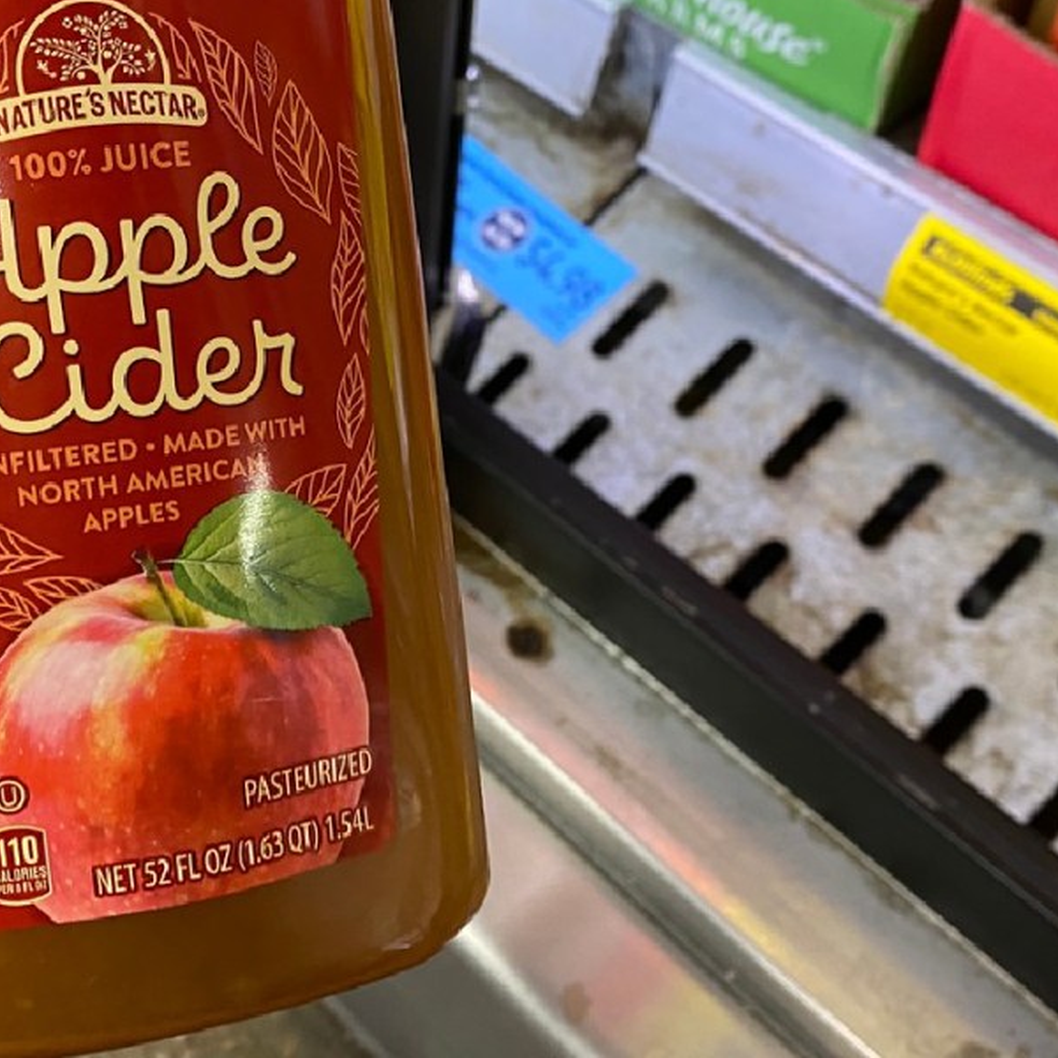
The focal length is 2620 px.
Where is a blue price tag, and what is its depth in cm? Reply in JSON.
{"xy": [531, 249], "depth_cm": 63.7}
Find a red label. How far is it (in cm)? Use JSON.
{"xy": [117, 397], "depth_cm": 38.0}
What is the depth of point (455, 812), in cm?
40.9
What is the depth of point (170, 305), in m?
0.381
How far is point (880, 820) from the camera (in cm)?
52.0
